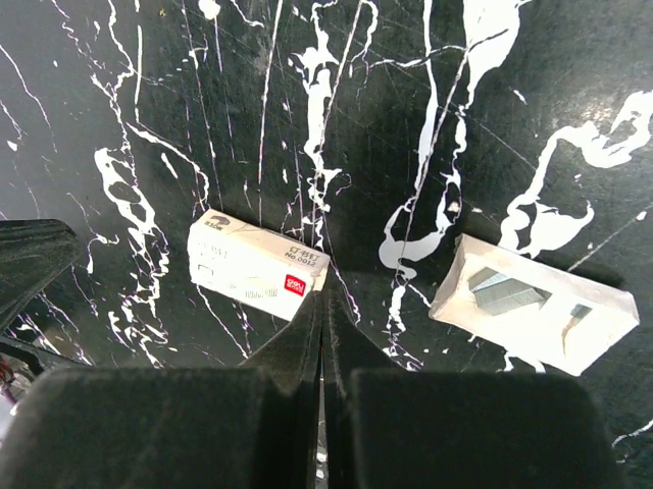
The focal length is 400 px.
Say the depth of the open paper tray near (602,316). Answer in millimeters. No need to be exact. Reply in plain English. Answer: I'd estimate 124 mm.
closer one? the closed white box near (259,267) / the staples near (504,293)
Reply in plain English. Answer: I'd say the staples.
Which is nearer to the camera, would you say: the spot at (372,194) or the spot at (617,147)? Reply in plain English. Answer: the spot at (617,147)
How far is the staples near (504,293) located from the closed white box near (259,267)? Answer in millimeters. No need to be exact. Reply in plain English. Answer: Just about 87 mm.
